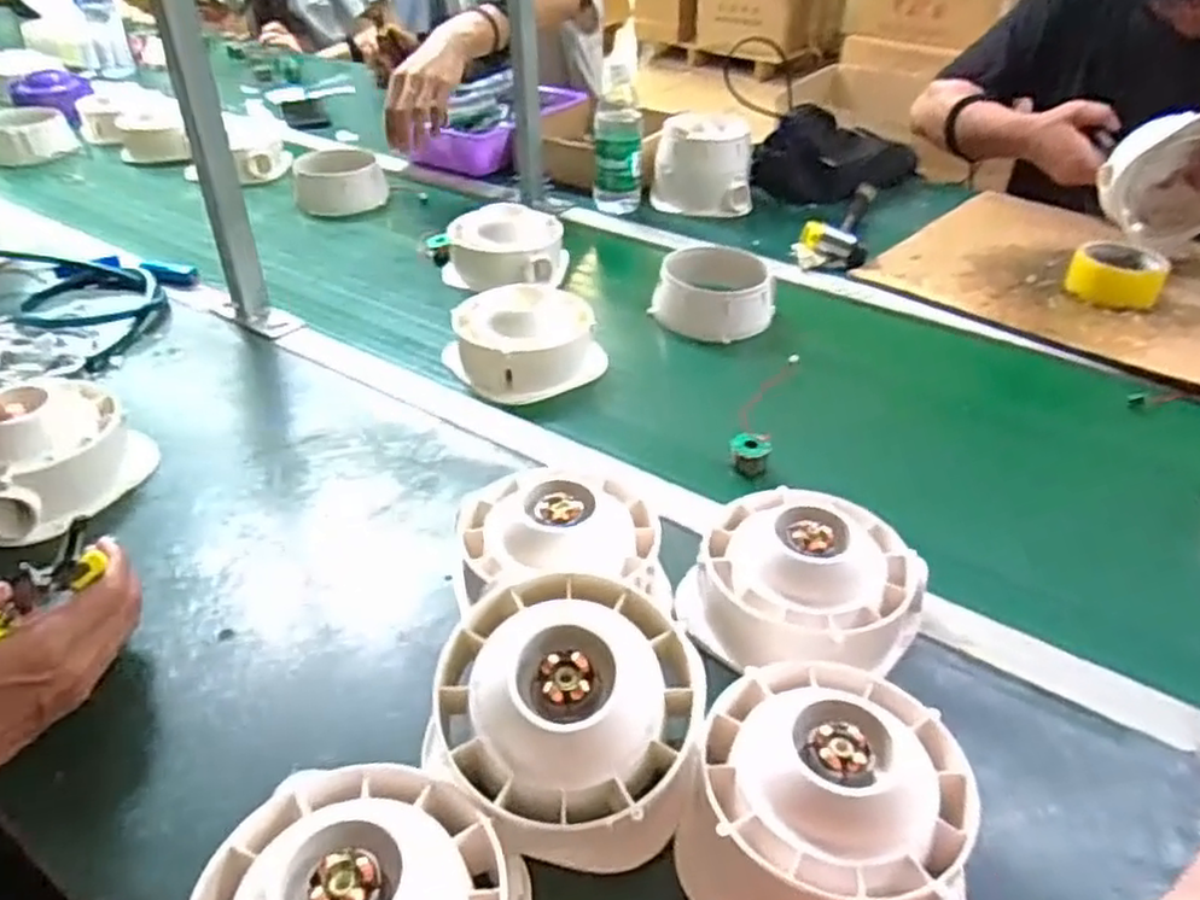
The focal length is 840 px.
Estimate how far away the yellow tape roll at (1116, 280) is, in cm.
91.8
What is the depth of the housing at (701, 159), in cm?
113.7
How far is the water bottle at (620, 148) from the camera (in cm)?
109.0
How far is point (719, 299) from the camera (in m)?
0.861
